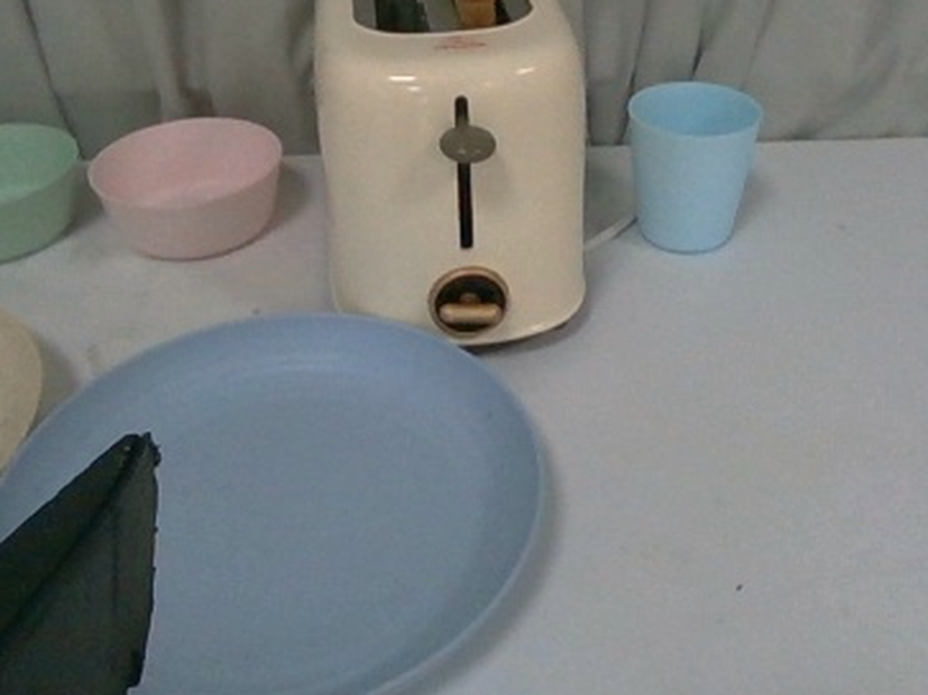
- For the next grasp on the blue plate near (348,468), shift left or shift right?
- left
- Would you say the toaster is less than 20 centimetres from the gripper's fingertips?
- nope
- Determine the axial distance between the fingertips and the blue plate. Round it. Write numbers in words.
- twenty-six centimetres
